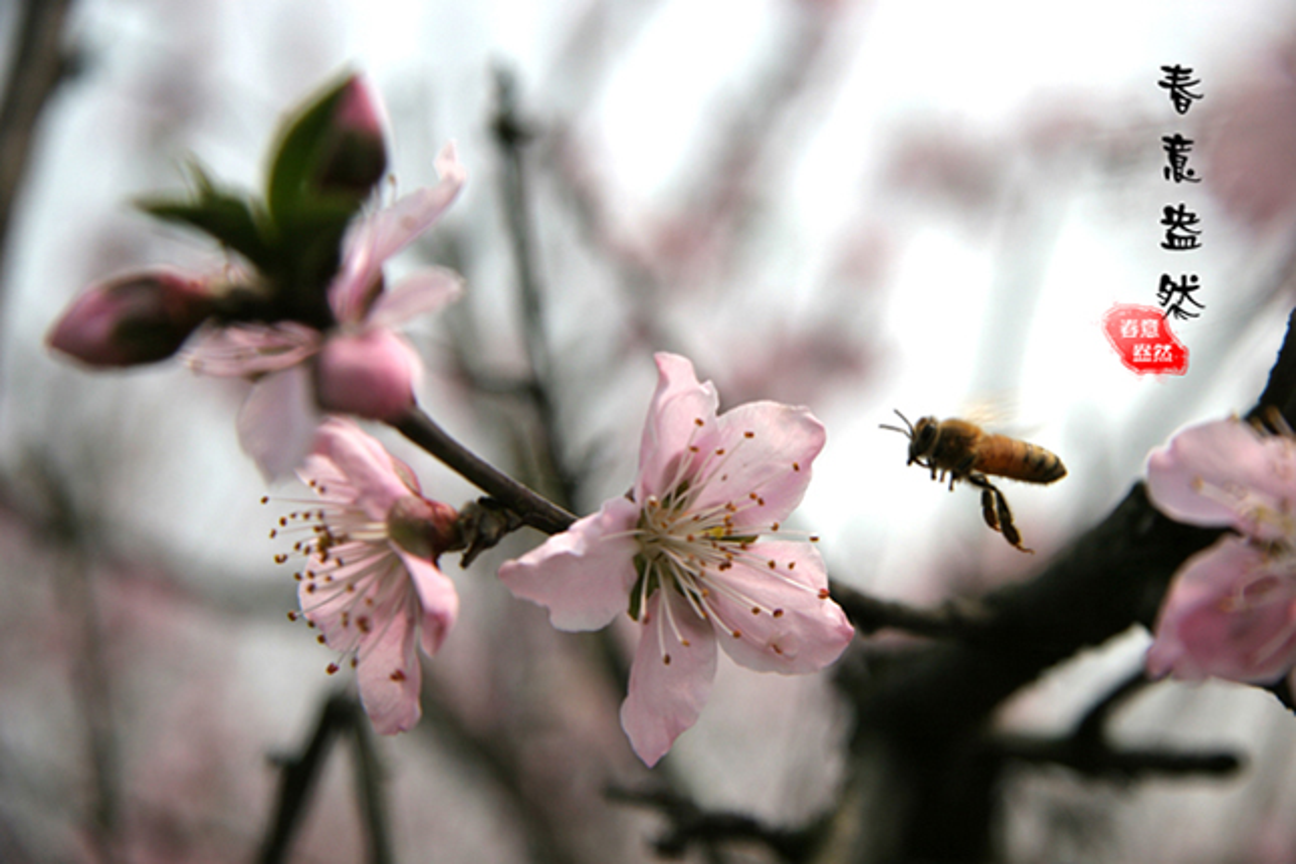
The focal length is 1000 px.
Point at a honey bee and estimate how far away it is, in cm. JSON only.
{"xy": [979, 463], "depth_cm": 7.4}
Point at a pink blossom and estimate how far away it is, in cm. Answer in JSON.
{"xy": [698, 555], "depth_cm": 9.0}
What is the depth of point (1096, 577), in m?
0.084
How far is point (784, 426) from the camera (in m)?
0.083
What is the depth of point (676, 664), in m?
0.083
